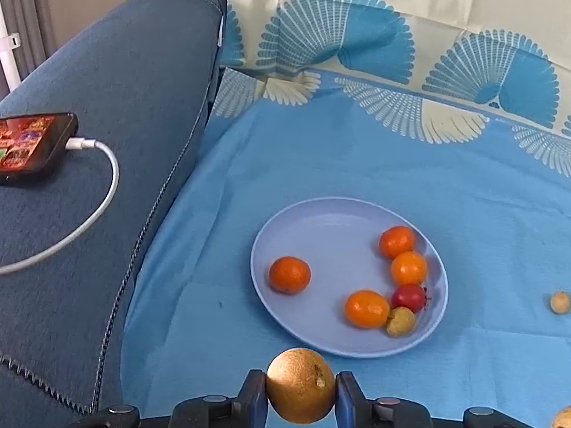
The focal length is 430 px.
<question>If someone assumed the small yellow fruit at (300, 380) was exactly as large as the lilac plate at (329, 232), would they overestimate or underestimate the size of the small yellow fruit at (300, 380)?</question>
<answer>Overestimate.</answer>
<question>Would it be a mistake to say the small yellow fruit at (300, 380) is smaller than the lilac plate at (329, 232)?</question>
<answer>No.</answer>
